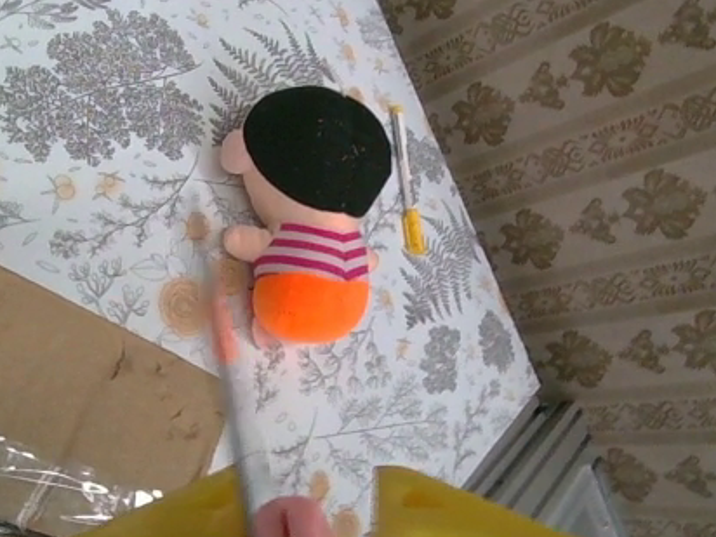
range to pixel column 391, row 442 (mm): 549
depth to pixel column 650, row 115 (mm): 620
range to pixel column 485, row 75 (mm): 700
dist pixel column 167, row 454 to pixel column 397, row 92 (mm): 494
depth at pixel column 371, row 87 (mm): 624
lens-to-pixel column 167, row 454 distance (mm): 227
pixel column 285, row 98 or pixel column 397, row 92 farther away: pixel column 397, row 92
